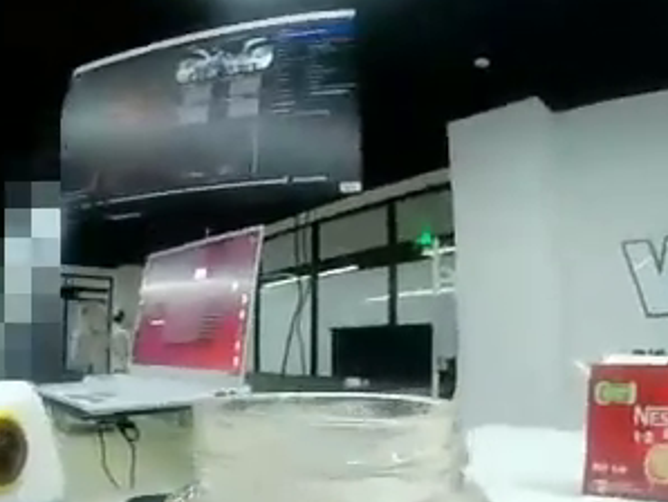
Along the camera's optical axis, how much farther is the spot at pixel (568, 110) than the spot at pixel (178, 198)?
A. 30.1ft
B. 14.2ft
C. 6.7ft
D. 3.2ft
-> C.
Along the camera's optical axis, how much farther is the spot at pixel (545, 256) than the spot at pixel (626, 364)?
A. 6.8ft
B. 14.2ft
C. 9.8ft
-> A.
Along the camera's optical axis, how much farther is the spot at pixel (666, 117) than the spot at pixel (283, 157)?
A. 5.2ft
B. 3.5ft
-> A.
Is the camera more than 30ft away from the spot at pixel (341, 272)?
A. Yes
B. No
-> B.
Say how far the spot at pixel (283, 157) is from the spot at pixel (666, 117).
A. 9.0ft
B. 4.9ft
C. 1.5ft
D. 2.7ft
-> A.
